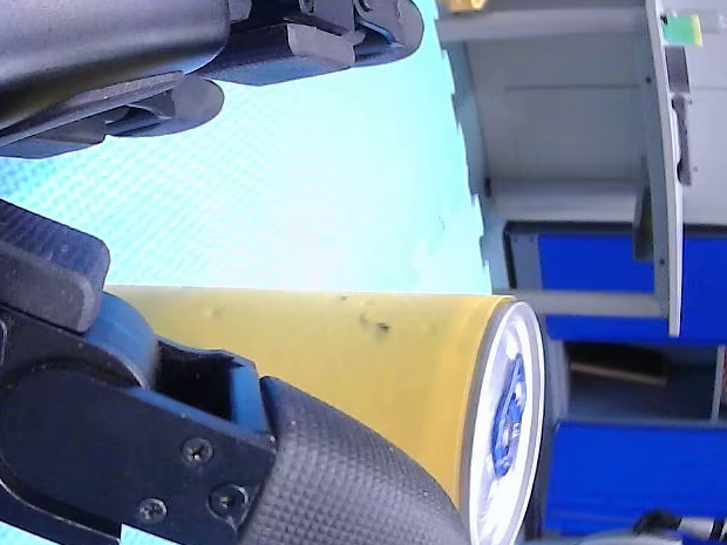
**Question:** Would the point at (292,328) be farther from the viewpoint than the point at (610,382)?
**Answer:** no

**Question:** What is the depth value of the point at (537,502), in cm?
**Answer:** ~279 cm

**Question:** Distance of the point at (679,512) from the lens, in cm?
**Answer:** ~258 cm

**Question:** Next, the distance between the point at (308,305) and the point at (612,100). In cm, please.
**Answer:** ~216 cm

**Question:** Estimate the real-world distance between the point at (537,502) and the point at (557,182). In cm, please.
**Answer:** ~122 cm

